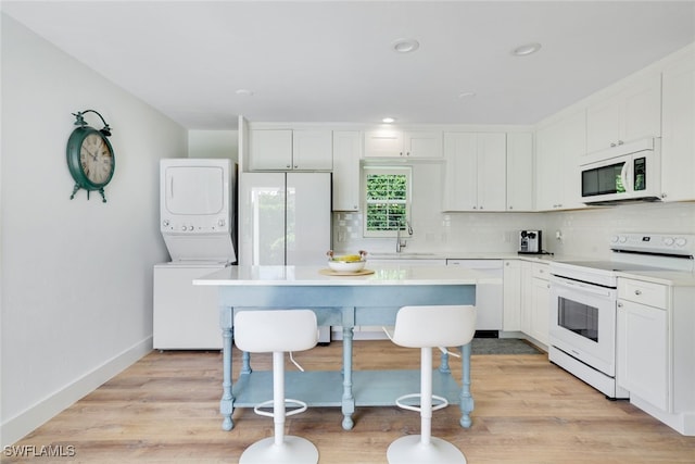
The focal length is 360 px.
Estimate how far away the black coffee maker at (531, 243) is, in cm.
419.9
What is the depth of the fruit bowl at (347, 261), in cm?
226.2
